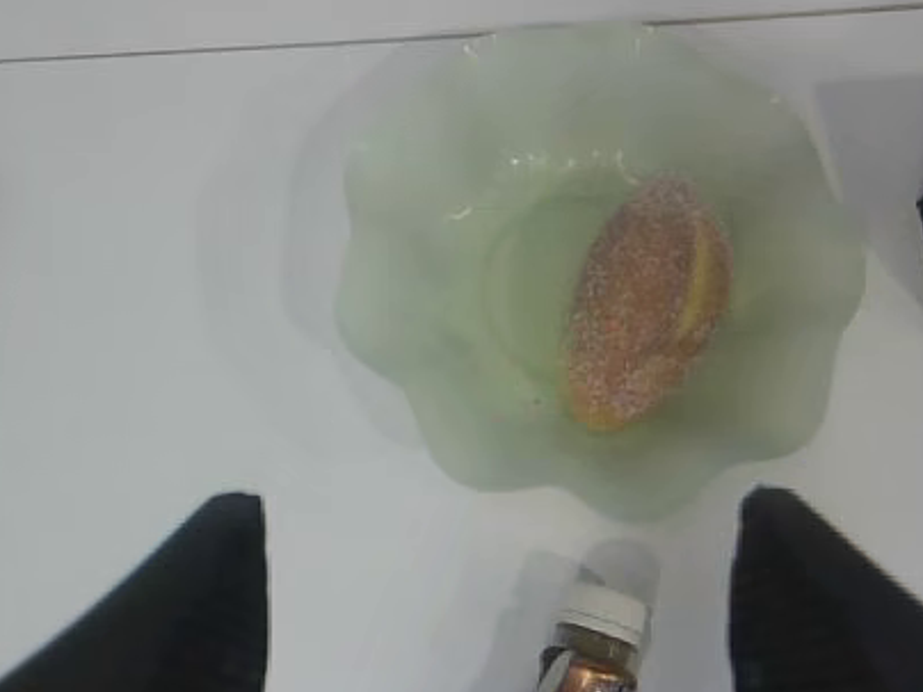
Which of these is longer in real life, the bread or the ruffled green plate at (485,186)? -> ruffled green plate
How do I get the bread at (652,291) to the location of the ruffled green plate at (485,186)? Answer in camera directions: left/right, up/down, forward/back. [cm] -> 6.7 left; 4.8 up; 6.9 forward
